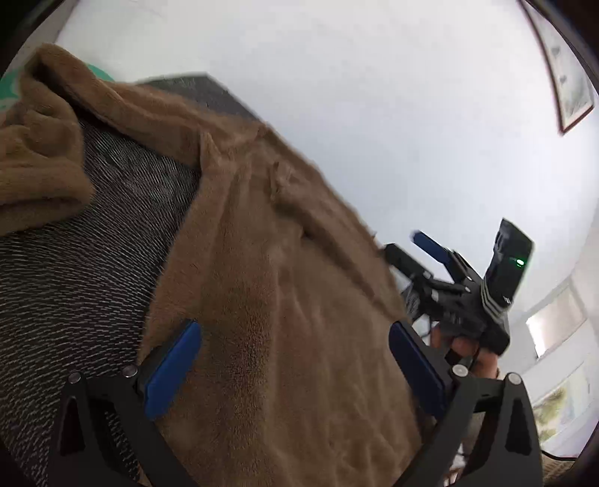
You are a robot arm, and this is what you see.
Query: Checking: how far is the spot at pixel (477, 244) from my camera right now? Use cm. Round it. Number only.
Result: 83
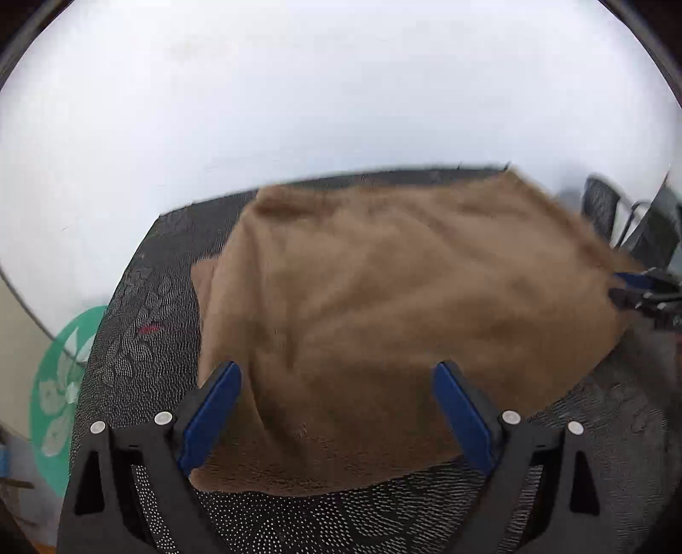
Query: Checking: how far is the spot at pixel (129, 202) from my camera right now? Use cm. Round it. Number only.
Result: 35
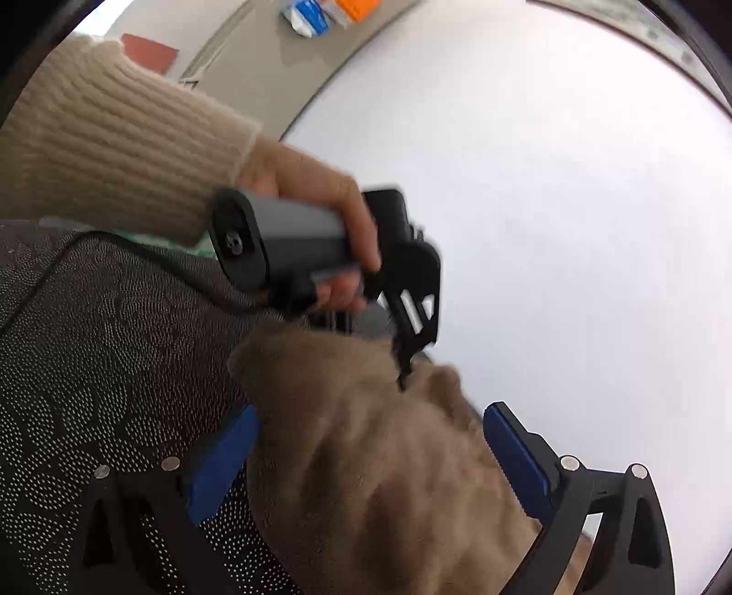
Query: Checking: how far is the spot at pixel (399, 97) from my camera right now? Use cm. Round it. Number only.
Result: 52
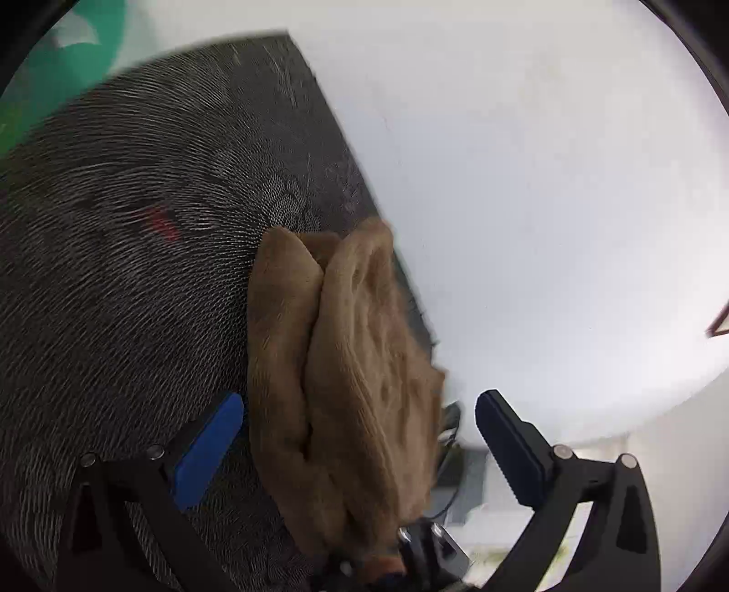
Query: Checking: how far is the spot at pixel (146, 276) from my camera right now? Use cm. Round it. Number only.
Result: 10
